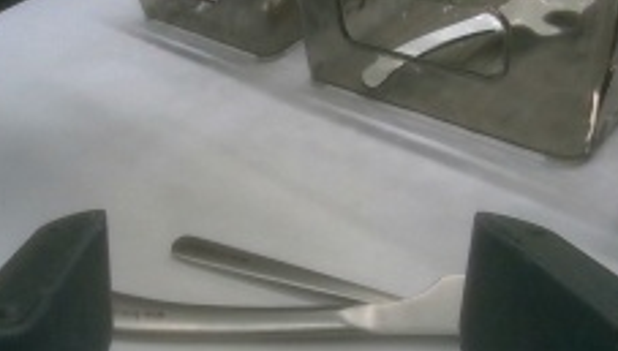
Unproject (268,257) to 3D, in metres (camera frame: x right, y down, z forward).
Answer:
(-0.017, 0.034, 0.241)

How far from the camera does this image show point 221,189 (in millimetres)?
279

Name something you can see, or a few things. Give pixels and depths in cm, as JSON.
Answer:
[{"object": "knife", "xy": [298, 316], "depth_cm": 20.9}]

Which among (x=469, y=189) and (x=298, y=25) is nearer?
(x=469, y=189)

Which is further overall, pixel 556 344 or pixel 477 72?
pixel 477 72

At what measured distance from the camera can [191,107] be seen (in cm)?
33.8

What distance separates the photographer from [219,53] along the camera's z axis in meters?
0.381

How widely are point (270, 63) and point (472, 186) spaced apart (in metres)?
0.155

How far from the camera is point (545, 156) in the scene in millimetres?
262

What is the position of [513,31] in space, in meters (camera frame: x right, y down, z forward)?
(0.074, -0.053, 0.233)

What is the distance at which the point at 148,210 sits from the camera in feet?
0.899

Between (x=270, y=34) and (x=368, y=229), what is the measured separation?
0.160m

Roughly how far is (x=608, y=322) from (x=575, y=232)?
16.9cm

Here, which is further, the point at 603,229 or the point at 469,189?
the point at 469,189

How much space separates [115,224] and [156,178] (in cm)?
3.4

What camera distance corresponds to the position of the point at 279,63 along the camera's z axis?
358mm

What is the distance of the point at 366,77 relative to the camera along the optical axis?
0.996 feet

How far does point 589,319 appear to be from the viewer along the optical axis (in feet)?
0.247
